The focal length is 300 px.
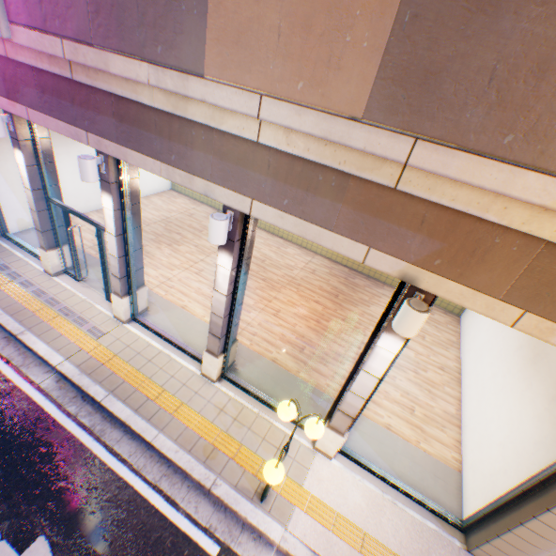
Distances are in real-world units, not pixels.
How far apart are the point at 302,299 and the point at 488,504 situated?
21.0 ft

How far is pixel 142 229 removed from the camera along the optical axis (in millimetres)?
11468

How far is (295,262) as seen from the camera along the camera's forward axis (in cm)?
1189

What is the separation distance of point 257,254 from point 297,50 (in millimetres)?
8898

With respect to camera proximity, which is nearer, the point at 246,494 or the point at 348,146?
the point at 348,146

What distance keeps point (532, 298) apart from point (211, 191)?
4202 millimetres

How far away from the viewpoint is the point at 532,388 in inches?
217

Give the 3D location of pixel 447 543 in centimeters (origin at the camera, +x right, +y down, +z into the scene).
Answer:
(293, 460, 538)

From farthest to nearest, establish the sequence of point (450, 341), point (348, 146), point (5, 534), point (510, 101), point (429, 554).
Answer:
point (450, 341) > point (429, 554) > point (5, 534) > point (348, 146) > point (510, 101)

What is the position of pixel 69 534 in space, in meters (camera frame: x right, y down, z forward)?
(-3.15, 3.87, 4.52)

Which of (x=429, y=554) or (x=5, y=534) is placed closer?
(x=5, y=534)

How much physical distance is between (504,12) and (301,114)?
5.85 feet

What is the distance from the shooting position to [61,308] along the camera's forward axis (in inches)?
299

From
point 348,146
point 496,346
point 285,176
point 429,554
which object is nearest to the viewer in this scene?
point 348,146

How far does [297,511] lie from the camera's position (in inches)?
207

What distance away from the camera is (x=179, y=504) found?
511 cm

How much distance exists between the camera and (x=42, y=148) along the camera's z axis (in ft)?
22.4

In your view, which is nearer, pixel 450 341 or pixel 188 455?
pixel 188 455

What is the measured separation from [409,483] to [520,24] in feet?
23.2

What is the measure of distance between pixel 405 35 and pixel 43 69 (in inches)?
225

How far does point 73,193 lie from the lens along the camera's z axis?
1078 cm

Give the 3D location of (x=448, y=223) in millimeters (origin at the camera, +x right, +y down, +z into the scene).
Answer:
(1837, -588, 3288)

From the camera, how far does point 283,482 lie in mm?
5556
